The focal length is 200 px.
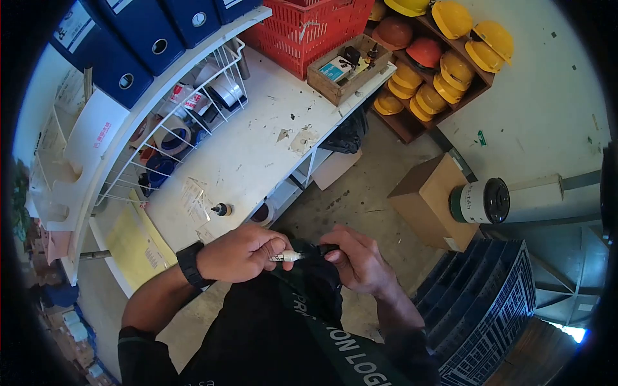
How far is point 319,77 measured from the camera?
415 millimetres

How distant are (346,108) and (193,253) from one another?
47.0cm

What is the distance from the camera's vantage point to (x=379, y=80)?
0.499 m

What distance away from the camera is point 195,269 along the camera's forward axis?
182 mm

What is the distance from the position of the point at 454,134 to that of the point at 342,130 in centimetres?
112.0

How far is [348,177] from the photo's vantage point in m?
1.428

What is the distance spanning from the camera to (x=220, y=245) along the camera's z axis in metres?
0.208

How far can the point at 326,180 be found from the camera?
3.285 feet

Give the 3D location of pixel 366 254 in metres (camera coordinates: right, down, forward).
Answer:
(0.064, 0.077, 0.232)

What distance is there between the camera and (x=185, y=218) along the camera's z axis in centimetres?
41.1

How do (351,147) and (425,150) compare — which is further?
(425,150)

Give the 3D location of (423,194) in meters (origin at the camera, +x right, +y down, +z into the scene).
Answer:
(0.584, 0.013, 0.952)

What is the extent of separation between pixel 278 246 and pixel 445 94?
1.092 m

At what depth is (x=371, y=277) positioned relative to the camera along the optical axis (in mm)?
235

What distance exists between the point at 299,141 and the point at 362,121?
0.446 meters

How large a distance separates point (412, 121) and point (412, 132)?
90mm

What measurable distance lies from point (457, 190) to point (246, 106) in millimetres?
1137

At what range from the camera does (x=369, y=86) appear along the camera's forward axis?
1.626 ft

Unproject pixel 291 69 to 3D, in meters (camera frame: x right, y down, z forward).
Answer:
(-0.063, -0.341, 0.472)
